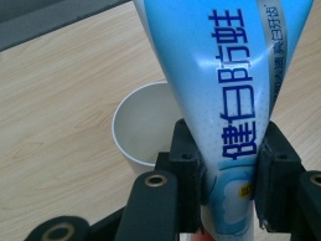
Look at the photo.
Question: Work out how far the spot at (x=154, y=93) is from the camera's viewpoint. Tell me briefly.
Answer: The spot at (x=154, y=93) sits about 0.225 m away.

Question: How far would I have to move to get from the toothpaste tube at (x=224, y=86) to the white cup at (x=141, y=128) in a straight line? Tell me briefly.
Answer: Around 0.168 m, point to point.

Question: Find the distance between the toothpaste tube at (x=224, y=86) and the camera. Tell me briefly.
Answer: 0.078 m or so.

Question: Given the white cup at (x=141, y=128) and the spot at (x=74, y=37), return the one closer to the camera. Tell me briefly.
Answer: The white cup at (x=141, y=128) is closer.

